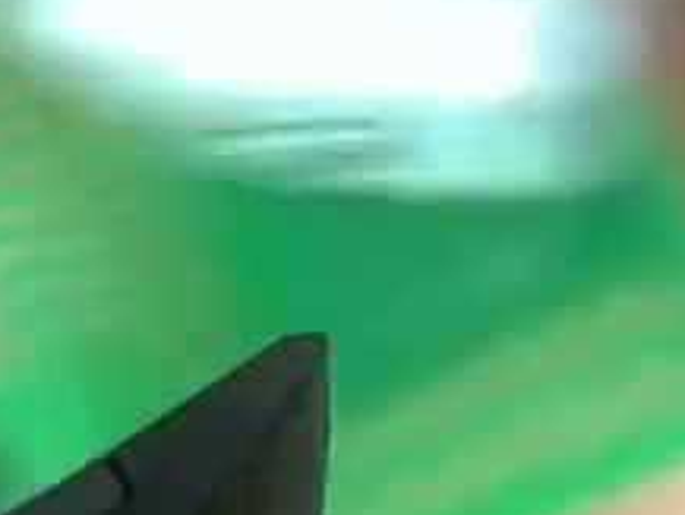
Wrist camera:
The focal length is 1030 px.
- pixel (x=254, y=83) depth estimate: 141 mm.
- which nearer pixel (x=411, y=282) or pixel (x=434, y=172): Pixel (x=434, y=172).
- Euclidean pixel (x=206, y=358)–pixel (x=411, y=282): 44 mm.
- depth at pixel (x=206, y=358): 208 mm.
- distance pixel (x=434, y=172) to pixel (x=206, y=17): 37 mm.
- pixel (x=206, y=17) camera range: 139 mm.
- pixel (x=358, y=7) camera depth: 132 mm.
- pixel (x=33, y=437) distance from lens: 173 mm.
